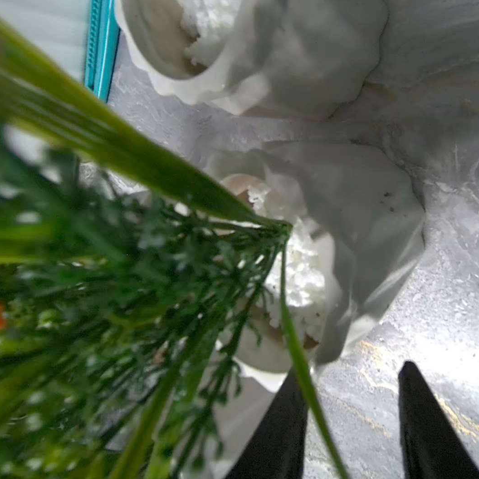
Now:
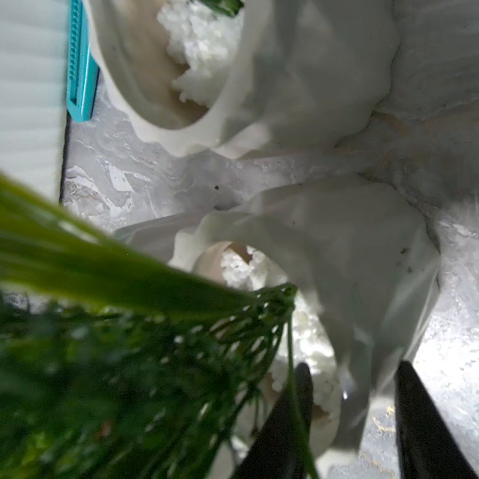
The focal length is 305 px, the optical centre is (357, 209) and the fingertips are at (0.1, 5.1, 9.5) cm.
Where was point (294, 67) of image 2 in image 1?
[290, 23]
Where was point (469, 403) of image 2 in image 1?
[453, 352]
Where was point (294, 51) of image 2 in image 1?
[290, 7]
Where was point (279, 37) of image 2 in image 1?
out of view
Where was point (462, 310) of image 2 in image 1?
[445, 262]
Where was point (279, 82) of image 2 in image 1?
[277, 35]
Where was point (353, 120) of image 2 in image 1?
[346, 88]
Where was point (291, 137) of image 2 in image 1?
[289, 96]
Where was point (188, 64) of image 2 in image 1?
[199, 34]
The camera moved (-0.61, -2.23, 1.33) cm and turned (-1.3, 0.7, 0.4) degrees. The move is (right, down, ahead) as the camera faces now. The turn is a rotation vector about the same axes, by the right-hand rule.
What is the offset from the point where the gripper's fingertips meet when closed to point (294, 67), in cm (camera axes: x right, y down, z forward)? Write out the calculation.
Match in image 1: (290, 23)
Lens distortion: small, but non-square pixels can throw off triangulation
Depth ≈ 8.7 cm
Right of the camera ≈ -1.8 cm
Down from the camera ≈ -3.7 cm
From the fingertips = (right, down, depth) - fingertips = (-1.8, -3.7, 8.7) - (0.1, 5.1, 9.5) = (-1.9, -8.8, -0.8) cm
Would closing now pinch that exact spot? no
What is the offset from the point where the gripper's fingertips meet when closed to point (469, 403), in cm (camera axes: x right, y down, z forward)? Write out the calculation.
Match in image 1: (453, 352)
Lens distortion: small
With the camera's turn undone = (453, 352) rotated by (1.3, -0.7, -0.4) degrees = (449, 342)
Disparity in y = 342 - 403 = -61 px
Pixels from centre = 342 - 209 = 133 px
Depth = (focal length · move down - pixels from centre · move ahead) / disparity = (305 · (-2.23) - 133 · 1.33) / (-61) = (-680.15 - 176.89) / (-61) = -857.04 / (-61) = 14.0 cm
Right of the camera ≈ 5.2 cm
Down from the camera ≈ 8.3 cm
From the fingertips = (right, down, depth) - fingertips = (5.2, 8.3, 14.0) - (0.1, 5.1, 9.5) = (5.1, 3.2, 4.5) cm
Would closing now pinch that exact spot? no
